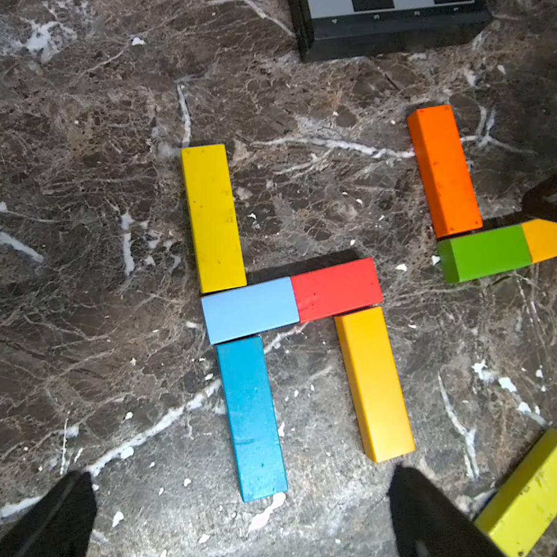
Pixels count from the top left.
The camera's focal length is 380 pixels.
[request] To pick up the bright yellow long block at (217,244), how wide is it across?
A) 12.5 centimeters B) 2.9 centimeters C) 4.7 centimeters D) 7.7 centimeters
[reply] B)
[request] Give your best guess for how wide the blue block at (251,410) is.
A) 4.0 centimeters B) 2.9 centimeters
[reply] B)
[request] longest dimension the bright yellow long block at (217,244)
A) 9.0 centimeters B) 14.2 centimeters
[reply] A)
